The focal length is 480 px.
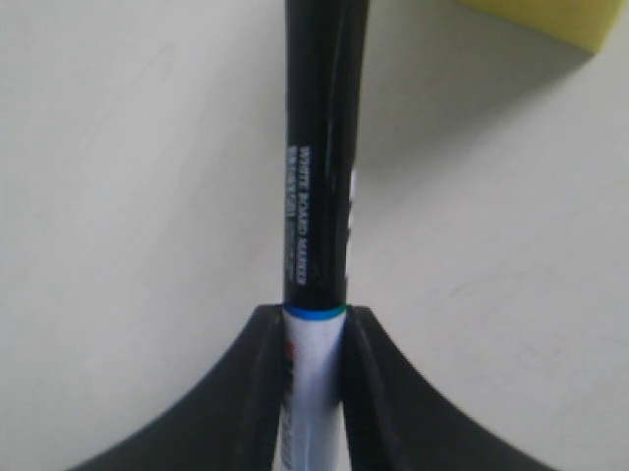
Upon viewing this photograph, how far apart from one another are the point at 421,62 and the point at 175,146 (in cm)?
9.5

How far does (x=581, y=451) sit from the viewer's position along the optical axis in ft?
0.435

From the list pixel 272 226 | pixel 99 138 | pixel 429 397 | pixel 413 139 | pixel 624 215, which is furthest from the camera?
pixel 99 138

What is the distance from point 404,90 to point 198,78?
0.253ft

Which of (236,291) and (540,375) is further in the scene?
(236,291)

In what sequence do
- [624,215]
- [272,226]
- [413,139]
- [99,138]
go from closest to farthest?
1. [624,215]
2. [413,139]
3. [272,226]
4. [99,138]

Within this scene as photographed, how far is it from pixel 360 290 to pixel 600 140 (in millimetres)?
79

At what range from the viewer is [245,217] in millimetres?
173

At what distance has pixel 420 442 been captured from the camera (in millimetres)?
65

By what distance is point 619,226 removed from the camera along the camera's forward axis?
0.125 metres

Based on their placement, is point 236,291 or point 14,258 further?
point 14,258

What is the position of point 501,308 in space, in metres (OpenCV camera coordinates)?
(0.054, 0.027, 0.139)

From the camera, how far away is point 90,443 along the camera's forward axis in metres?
0.215

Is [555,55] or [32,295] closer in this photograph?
[555,55]

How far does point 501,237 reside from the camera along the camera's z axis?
13.7cm

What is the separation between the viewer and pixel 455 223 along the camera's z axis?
0.142m

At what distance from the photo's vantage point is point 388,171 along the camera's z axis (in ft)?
0.490

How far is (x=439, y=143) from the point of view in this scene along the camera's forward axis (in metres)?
0.142

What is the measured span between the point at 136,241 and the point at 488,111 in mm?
140

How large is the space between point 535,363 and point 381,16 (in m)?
0.110

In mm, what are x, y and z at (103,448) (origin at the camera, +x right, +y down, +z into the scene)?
(-91, 102, 212)

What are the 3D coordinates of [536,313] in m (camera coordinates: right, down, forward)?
(0.062, 0.028, 0.135)

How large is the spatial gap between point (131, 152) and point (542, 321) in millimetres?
157
